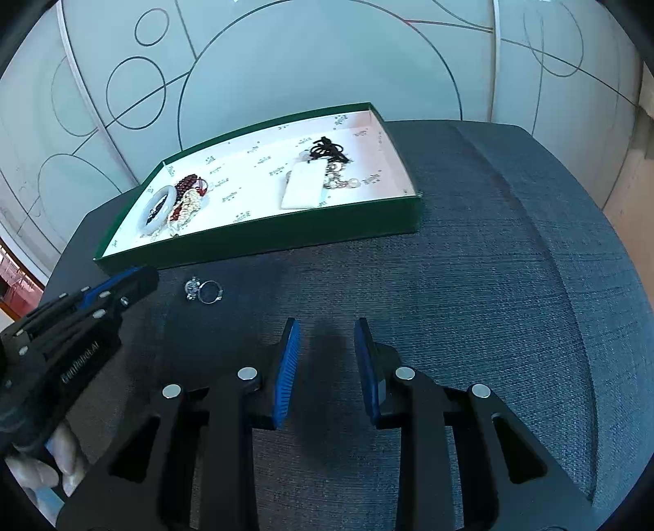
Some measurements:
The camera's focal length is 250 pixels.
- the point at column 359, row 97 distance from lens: 31.9 centimeters
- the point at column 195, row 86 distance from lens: 28.5 centimeters
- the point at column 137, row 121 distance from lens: 30.9 centimeters
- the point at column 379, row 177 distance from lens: 22.3 centimeters
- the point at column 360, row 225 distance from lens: 16.9 centimeters
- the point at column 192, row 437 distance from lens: 5.6 centimeters
